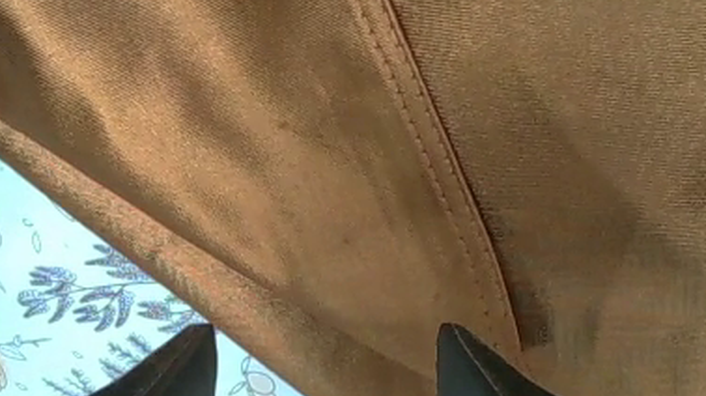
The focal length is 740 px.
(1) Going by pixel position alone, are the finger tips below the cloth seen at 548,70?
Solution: yes
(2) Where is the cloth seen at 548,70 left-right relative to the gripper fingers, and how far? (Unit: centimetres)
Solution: right 4.5 cm
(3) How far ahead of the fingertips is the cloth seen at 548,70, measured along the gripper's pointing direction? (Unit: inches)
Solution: approx. 1.7 in
